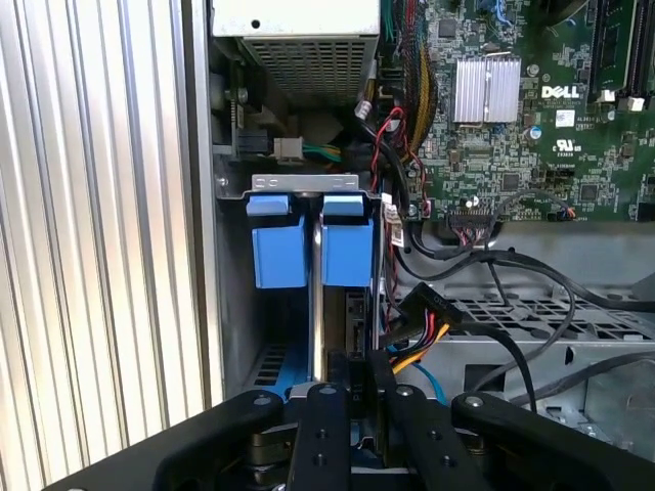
Q1. camera to the spot at <527, 284> distance pls
Use centimetres. Digits only.
A1. 32.3

Q2. Range to the spot at <435, 323>? Use centimetres. Digits only.
A2. 17.8

Q3. So how far away from us is the spot at <451, 99> in this picture? Use centimetres. Digits only.
A3. 28.9

Q4. Which of the spot at <321, 300> and the spot at <162, 357> is the camera farther from?
A4. spot at <162, 357>

Q5. Where along the depth axis is the spot at <89, 235>, counting from the camera? Use centimetres. Digits only.
A5. 34.4

